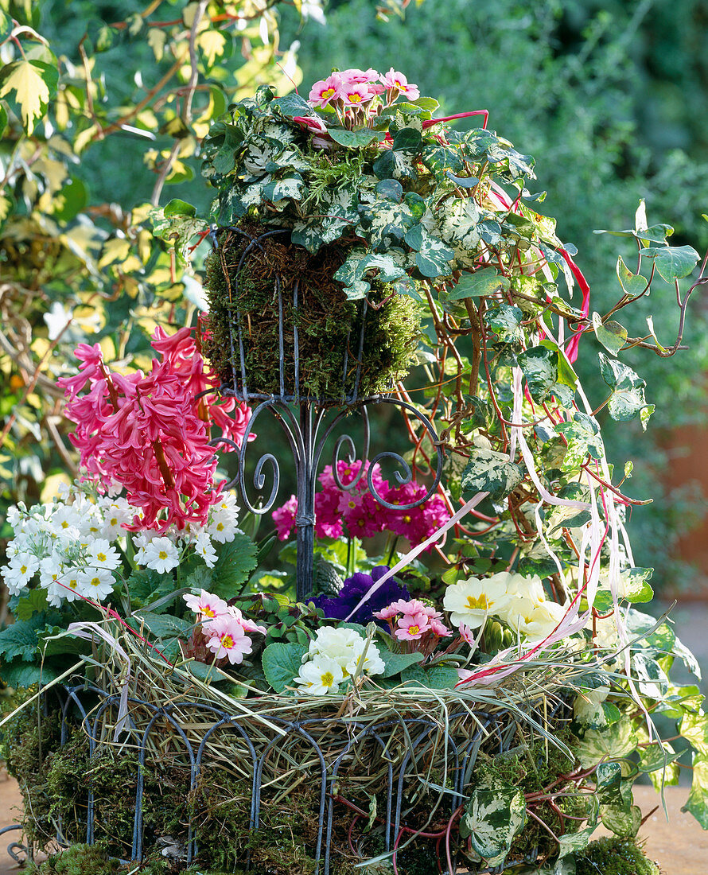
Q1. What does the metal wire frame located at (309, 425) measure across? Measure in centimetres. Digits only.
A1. 13.5

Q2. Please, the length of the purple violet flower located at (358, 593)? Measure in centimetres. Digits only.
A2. 6.2

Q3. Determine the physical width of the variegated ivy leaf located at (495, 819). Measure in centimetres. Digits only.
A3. 4.7

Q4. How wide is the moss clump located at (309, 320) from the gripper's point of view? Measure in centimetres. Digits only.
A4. 14.4

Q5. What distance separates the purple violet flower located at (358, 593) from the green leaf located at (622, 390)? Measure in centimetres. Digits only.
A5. 22.1

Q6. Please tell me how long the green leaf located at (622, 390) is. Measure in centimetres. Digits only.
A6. 4.5

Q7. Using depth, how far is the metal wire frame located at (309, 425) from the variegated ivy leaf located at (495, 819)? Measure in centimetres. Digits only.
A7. 29.7

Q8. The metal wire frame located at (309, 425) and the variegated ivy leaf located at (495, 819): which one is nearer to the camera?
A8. variegated ivy leaf

